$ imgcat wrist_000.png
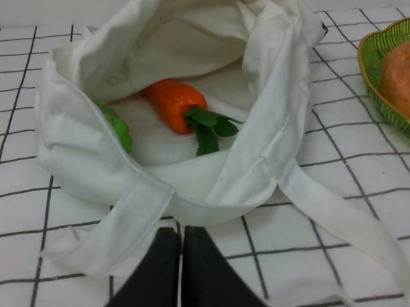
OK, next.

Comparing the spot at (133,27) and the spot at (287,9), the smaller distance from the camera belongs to the spot at (133,27).
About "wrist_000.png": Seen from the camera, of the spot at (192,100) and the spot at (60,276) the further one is the spot at (192,100).
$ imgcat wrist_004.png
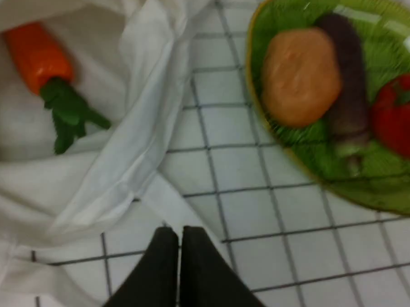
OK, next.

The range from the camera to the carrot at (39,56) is 11.9 in.
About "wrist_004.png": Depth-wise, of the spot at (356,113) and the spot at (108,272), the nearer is the spot at (108,272).
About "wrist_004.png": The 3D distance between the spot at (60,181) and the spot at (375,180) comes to 10.9 in.
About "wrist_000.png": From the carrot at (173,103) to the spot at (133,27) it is 3.6 in.
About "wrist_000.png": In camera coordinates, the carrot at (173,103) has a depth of 13.9 in.
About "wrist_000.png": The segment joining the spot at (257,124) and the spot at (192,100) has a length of 3.5 in.
